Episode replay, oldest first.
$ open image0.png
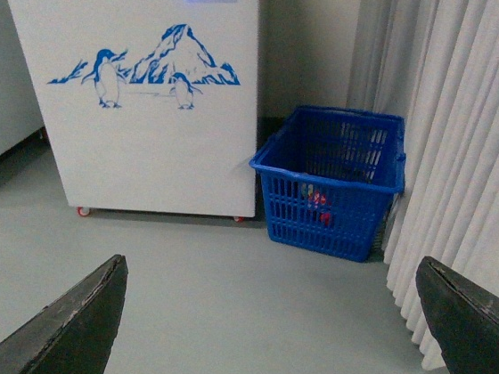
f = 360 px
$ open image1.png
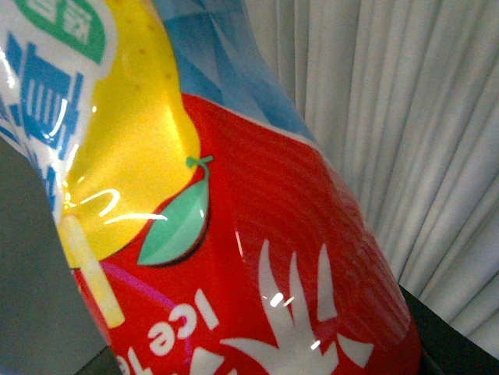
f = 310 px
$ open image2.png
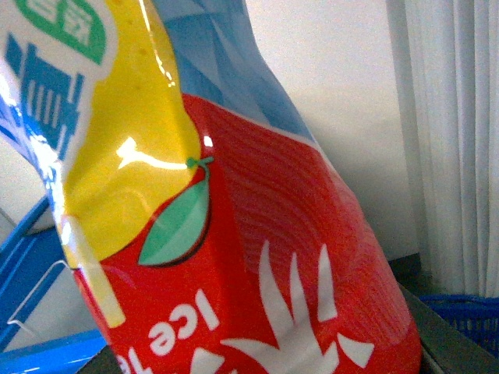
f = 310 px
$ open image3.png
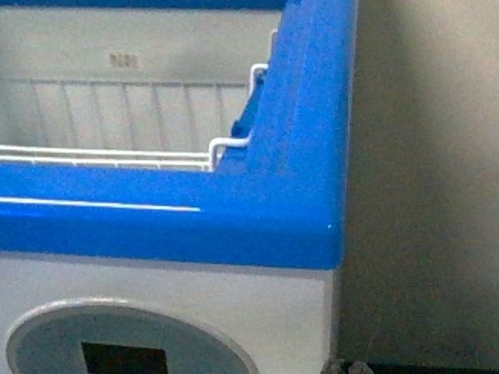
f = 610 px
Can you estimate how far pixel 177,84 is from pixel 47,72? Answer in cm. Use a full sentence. As the crow flies, pixel 47,72 to pixel 177,84 is 16.3 centimetres.
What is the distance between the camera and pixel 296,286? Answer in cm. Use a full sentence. In this image, the depth of pixel 296,286 is roughly 22.0 centimetres.
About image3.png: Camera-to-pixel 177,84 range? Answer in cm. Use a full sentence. The estimated depth of pixel 177,84 from the camera is 73.8 centimetres.
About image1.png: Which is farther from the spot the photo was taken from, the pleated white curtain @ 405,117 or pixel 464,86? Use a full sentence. Of the pleated white curtain @ 405,117 and pixel 464,86, the more distant from the viewpoint is the pleated white curtain @ 405,117.
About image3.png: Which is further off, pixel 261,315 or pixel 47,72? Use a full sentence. For pixel 261,315 versus pixel 47,72, the deeper object is pixel 47,72.
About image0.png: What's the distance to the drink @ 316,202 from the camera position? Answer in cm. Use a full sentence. The z-distance from the camera to the drink @ 316,202 is 87.7 centimetres.
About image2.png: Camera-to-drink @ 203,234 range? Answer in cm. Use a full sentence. By my estimate, the drink @ 203,234 is 5.7 centimetres from the camera.
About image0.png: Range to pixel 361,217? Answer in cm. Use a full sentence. The camera is separated from pixel 361,217 by 84.6 centimetres.
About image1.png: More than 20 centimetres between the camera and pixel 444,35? Yes
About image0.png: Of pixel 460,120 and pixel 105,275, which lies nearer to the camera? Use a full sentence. Of pixel 460,120 and pixel 105,275, the one in front from the camera's view is pixel 105,275.
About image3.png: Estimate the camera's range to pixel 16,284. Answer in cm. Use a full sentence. Pixel 16,284 has a depth from the camera of 24.1 centimetres.
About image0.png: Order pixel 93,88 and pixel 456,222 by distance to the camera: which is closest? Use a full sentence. Of pixel 93,88 and pixel 456,222, the one in front from the camera's view is pixel 456,222.
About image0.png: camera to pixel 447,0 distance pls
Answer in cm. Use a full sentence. The distance from the camera to pixel 447,0 is 55.9 centimetres.
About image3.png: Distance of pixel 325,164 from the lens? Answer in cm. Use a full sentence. The camera sees pixel 325,164 at a depth of 23.0 centimetres.
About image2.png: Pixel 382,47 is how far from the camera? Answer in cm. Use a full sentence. By my estimate, pixel 382,47 is 68.2 centimetres from the camera.
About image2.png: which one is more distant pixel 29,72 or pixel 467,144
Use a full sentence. As for pixel 29,72 and pixel 467,144, the farther away is pixel 467,144.
